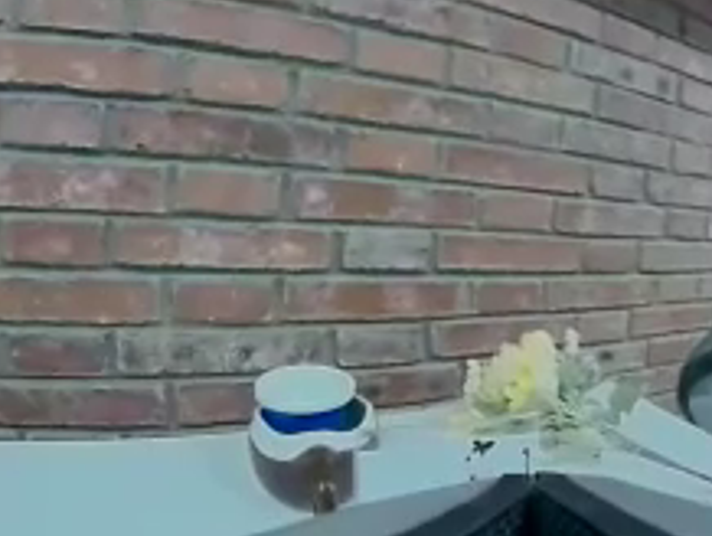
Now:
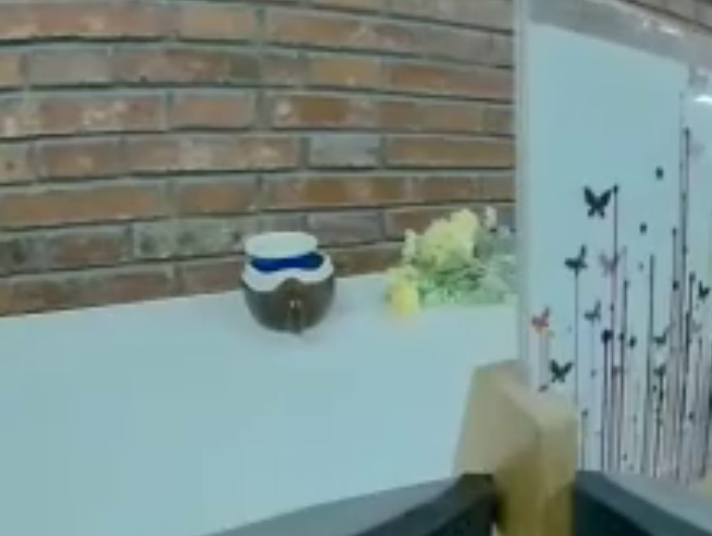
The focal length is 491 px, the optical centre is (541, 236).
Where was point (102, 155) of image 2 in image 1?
[82, 238]
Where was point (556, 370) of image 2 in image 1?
moved
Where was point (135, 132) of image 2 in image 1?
[125, 213]
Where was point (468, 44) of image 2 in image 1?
[536, 126]
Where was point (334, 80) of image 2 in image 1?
[379, 162]
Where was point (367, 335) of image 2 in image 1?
hidden
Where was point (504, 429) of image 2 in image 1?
moved
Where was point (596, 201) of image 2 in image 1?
moved
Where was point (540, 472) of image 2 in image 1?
moved
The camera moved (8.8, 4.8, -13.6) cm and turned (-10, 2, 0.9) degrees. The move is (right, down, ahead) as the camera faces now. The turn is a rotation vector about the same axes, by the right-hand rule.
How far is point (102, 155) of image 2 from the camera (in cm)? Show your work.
In image 1: (82, 238)
Lens distortion: too large to triangulate
Depth ≈ 51.1 cm
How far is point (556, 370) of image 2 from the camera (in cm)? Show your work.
In image 1: it moved, so can't triangulate
Depth ≈ 11.5 cm
